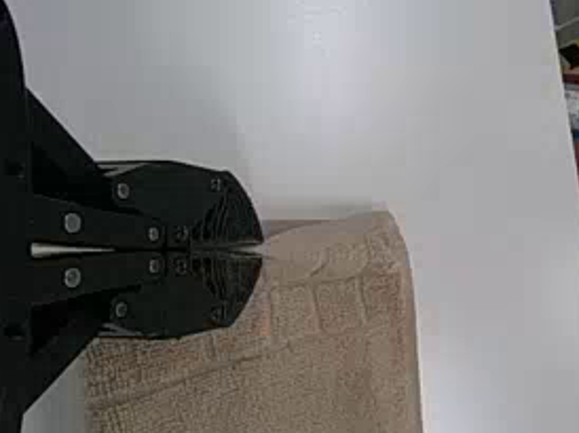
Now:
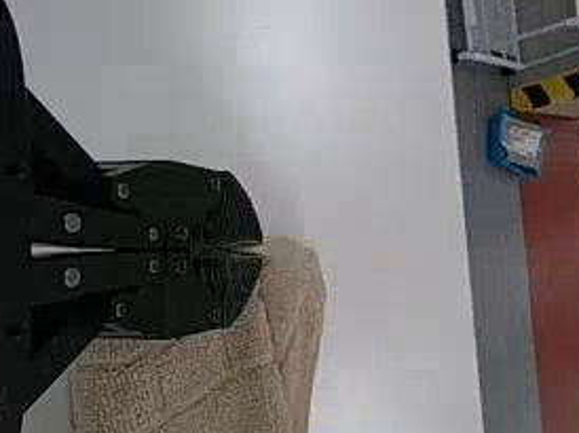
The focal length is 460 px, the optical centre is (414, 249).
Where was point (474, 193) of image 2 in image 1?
hidden
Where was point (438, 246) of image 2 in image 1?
[554, 149]
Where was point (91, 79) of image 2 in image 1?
out of view
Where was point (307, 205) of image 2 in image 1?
[455, 102]
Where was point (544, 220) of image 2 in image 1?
out of view
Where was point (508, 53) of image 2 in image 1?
hidden
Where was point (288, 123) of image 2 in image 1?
[435, 27]
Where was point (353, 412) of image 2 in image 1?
[505, 294]
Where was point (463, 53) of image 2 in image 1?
hidden
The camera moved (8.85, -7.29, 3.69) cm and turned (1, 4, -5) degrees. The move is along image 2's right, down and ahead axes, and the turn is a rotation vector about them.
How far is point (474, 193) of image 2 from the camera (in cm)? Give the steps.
In image 1: hidden, so can't triangulate
Estimated depth ≈ 184.2 cm
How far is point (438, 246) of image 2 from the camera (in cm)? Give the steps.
In image 1: (554, 149)
Lens distortion: small
With the camera's turn undone = (554, 149) rotated by (-1, -4, 5) degrees = (527, 170)
Parallax in x = 527 − 438 = 89 px
Pixels from centre = 527 − 414 = 113 px
Depth = (focal length × move right − pixels from centre × move ahead) ÷ parallax = (460 × 8.85 − 113 × 3.69) ÷ 89 = (4071 − 416.97) ÷ 89 = 3654.03 ÷ 89 = 41.1 cm
